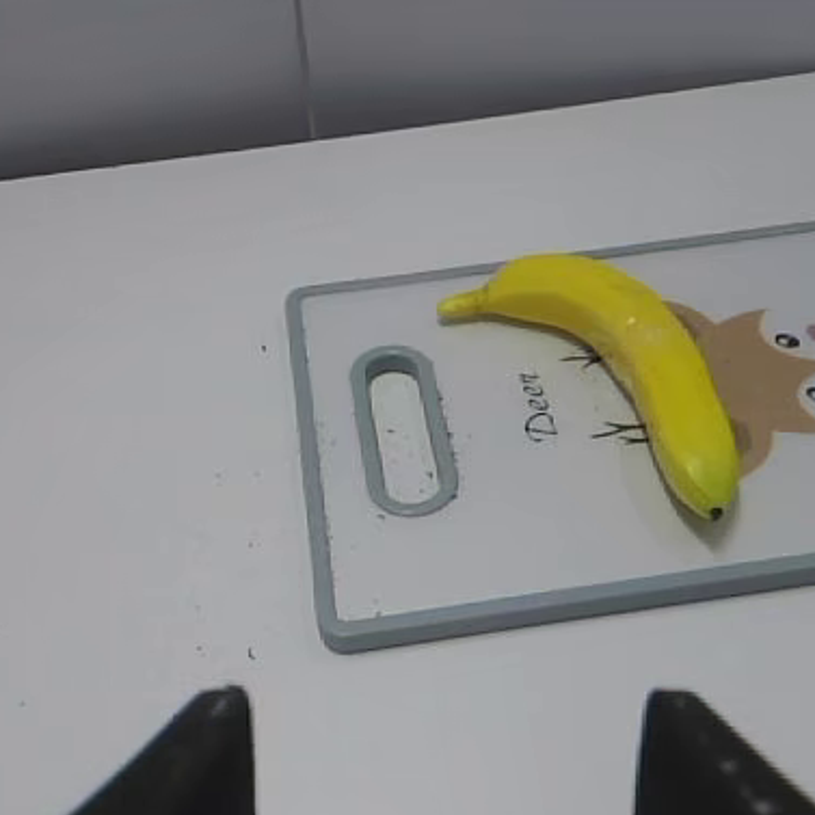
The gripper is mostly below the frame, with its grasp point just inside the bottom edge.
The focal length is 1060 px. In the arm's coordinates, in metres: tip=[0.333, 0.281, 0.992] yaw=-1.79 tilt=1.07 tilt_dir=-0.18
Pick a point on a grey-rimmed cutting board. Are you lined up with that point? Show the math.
Grey-rimmed cutting board: pixel (355, 628)
Spot straight below the gripper: below the image
Offset right in the image ≈ -0.043 m
Offset up in the image ≈ 0.175 m
Image right, in the arm's axes = (cos(yaw), sin(yaw)) = (cos(-1.79), sin(-1.79)) = (-0.217, -0.976)
Image up, in the arm's axes = (-sin(yaw), cos(yaw)) = (0.976, -0.217)
Move = offset right × image right + offset up × image up = -0.043 × (-0.217, -0.976) + 0.175 × (0.976, -0.217) = (0.180, 0.004) m
New position = tip + move = (0.333, 0.281) + (0.180, 0.004) = (0.513, 0.285) m
Distance to move = √(0.180² + 0.004²) = 0.180 m
Lined up (within 0.02 m)? 0.180 ≥ 0.02, so no
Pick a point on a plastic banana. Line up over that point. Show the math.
Plastic banana: pixel (632, 370)
Spot straight below the gripper: below the image
Offset right in the image ≈ 0.076 m
Offset up in the image ≈ 0.298 m
Image right, in the arm's axes = (cos(yaw), sin(yaw)) = (cos(-1.79), sin(-1.79)) = (-0.217, -0.976)
Image up, in the arm's axes = (-sin(yaw), cos(yaw)) = (0.976, -0.217)
Move = offset right × image right + offset up × image up = 0.076 × (-0.217, -0.976) + 0.298 × (0.976, -0.217) = (0.274, -0.139) m
New position = tip + move = (0.333, 0.281) + (0.274, -0.139) = (0.607, 0.142) m
Distance to move = √(0.274² + (-0.139)²) = 0.307 m
Already lined up (within 0.02 m)? 0.307 ≥ 0.02, so no
